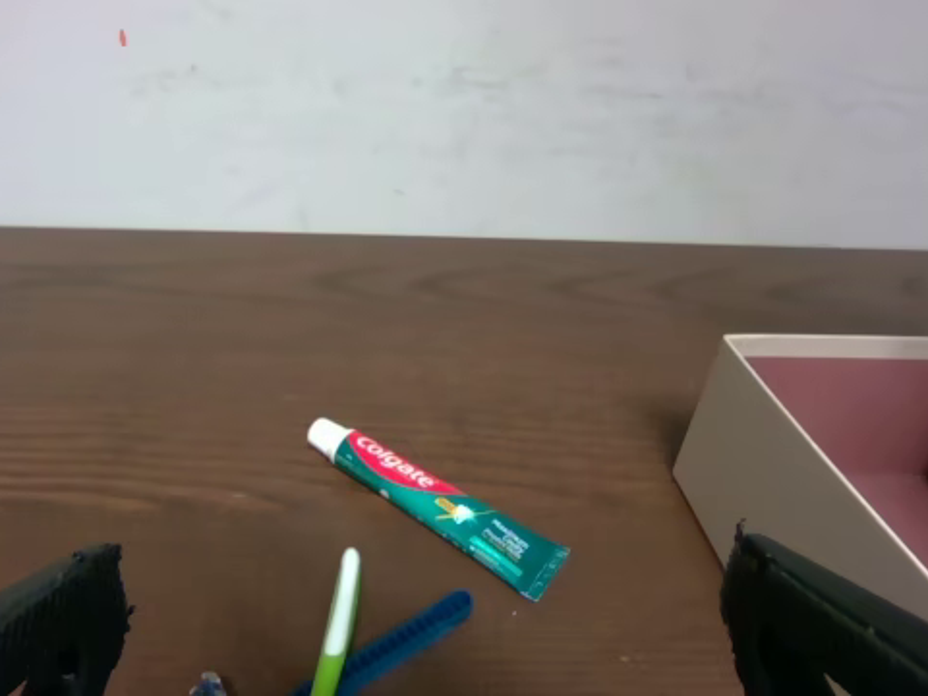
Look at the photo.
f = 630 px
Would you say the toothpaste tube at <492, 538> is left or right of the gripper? right
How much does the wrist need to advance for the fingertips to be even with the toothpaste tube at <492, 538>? 5.9 in
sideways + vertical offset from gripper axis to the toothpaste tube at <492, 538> 1.5 in right, 5.3 in down
